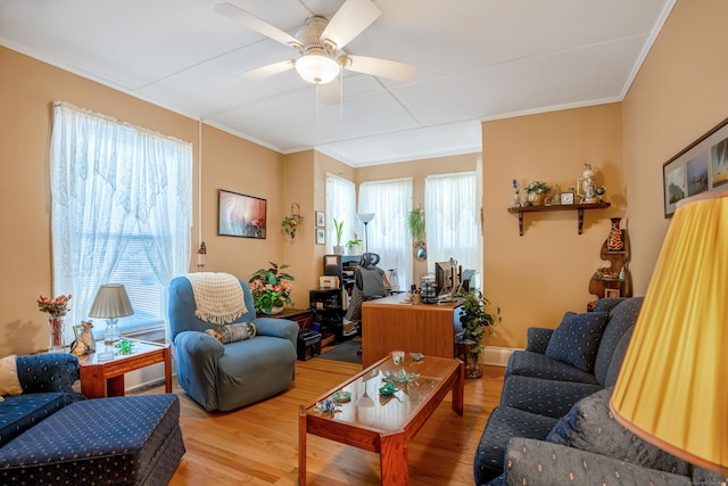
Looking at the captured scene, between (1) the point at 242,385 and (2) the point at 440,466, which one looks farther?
(1) the point at 242,385

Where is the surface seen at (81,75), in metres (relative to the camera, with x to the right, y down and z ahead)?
(-2.29, -1.36, 2.84)

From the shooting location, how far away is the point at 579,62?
9.08ft

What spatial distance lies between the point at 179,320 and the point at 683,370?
10.9 feet

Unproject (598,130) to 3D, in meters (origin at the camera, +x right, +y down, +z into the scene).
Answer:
(2.33, -1.12, 3.46)

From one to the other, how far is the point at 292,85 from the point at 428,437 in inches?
119

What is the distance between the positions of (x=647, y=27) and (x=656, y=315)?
285cm

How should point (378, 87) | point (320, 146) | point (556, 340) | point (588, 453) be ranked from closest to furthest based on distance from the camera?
point (588, 453) → point (556, 340) → point (378, 87) → point (320, 146)

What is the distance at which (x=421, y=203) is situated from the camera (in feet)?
18.1

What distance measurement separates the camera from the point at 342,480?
6.38ft

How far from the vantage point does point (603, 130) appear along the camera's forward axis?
3449mm

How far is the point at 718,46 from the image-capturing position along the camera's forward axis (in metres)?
1.64

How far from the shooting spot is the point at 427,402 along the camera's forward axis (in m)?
1.95

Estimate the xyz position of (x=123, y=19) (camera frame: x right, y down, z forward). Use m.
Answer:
(-1.54, -1.43, 2.24)

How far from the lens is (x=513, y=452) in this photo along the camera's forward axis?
1082 mm

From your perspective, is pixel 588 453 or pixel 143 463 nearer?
pixel 588 453

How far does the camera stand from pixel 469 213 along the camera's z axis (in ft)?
16.8

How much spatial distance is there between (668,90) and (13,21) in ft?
13.8

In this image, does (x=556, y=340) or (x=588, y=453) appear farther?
(x=556, y=340)

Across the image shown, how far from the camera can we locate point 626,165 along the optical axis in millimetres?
3295

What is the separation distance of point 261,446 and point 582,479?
1.94m

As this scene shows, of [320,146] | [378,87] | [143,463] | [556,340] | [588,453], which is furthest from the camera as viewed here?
[320,146]

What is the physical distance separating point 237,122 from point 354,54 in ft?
6.34
